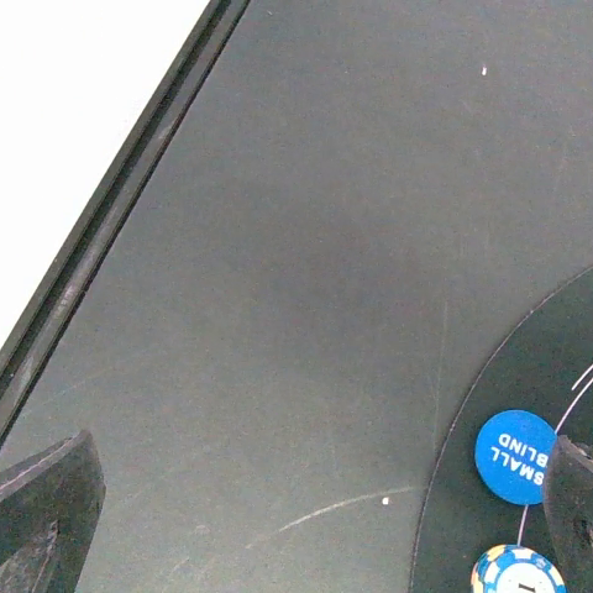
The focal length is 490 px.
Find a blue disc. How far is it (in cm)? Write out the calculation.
Position in the image: (515, 441)
Edges: (503, 498), (522, 410)
Apparent span = √((522 - 503)² + (498 - 410)²) = 90 px
True span ≈ 4.8 cm
Distance from the camera = focal length × true span / apparent span = 490 × 4.8 / 90 = 26.1 cm
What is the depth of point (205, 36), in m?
0.39
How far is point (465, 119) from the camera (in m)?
0.34
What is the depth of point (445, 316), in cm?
28.9
